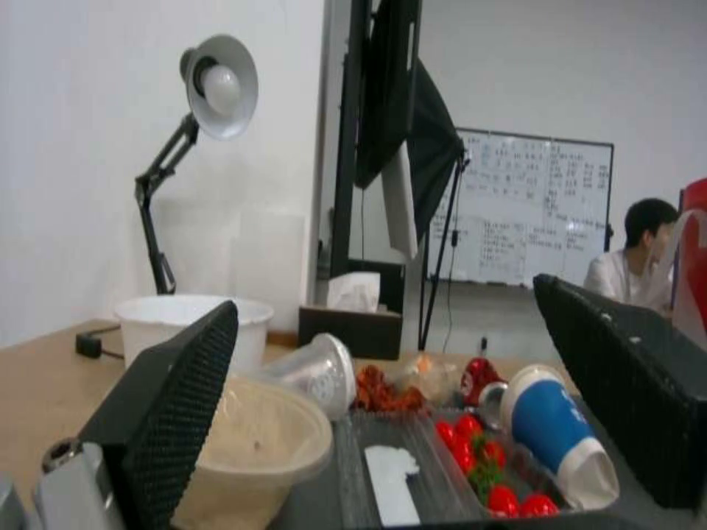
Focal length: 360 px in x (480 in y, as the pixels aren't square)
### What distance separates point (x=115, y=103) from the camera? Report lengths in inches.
31.6 in.

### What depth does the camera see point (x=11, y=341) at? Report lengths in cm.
I'd estimate 81.6 cm.

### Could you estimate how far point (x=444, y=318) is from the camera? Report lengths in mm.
Looks like 2995 mm.

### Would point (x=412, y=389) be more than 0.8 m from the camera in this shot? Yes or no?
No.

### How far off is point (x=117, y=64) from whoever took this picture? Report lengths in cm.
Roughly 79.9 cm from the viewpoint.

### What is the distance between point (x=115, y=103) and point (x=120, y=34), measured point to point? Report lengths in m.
Looks like 0.116 m.

